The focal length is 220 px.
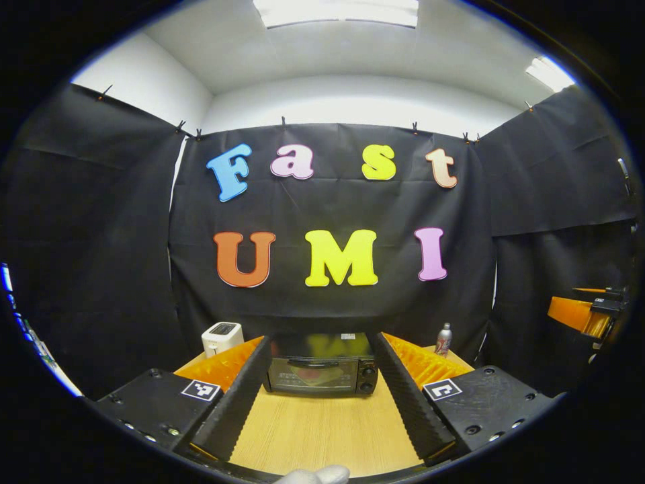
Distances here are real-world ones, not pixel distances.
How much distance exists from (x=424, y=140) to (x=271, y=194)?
939 mm

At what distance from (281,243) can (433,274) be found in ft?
2.422

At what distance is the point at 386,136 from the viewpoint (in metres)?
1.053

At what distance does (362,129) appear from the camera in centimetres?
106.2

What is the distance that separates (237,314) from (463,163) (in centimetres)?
150.1

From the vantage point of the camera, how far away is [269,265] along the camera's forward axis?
37.49 inches

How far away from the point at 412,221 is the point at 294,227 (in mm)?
564

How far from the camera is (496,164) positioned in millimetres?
835

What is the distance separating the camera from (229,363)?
93 mm

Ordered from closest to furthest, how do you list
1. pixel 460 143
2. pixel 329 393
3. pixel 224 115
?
1. pixel 329 393
2. pixel 460 143
3. pixel 224 115

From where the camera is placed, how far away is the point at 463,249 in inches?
36.74

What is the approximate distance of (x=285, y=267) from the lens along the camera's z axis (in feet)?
3.124

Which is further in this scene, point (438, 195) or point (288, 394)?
point (438, 195)

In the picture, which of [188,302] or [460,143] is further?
[460,143]

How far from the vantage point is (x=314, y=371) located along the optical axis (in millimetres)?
474

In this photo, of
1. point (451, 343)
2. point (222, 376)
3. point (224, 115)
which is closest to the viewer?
point (222, 376)

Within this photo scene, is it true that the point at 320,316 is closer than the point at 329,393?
No

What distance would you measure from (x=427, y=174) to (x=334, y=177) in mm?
497

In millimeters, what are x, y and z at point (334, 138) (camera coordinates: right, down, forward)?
(64, -647, 1051)

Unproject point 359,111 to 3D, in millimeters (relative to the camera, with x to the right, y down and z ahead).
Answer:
(221, -932, 1100)

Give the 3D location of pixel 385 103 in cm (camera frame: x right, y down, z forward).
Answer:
(41.3, -105.7, 110.5)

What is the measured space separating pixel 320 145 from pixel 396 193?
0.496 meters

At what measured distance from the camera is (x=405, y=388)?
0.074 m
